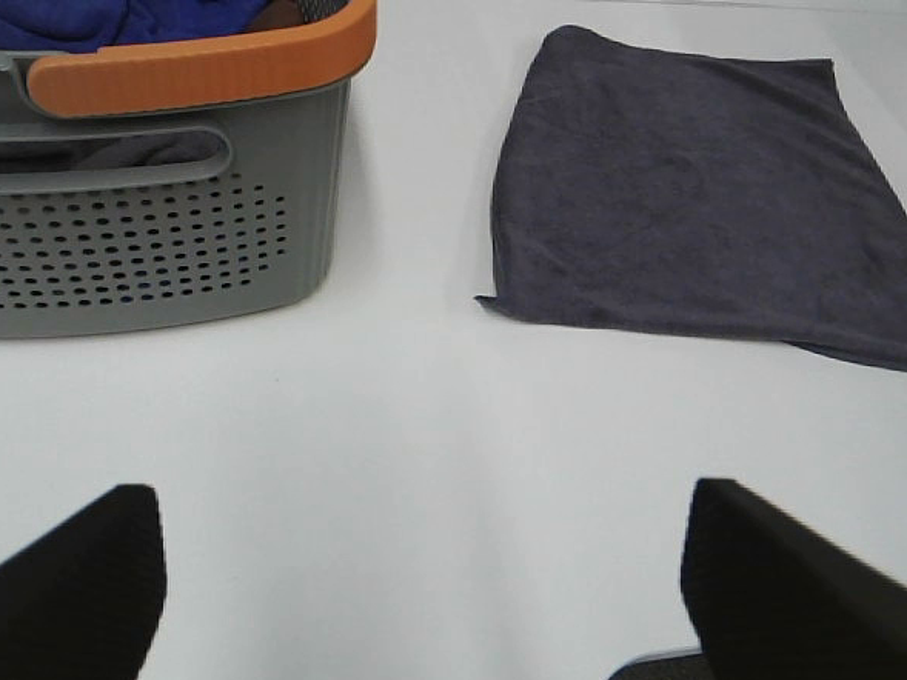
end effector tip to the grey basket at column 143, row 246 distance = 0.30 metres
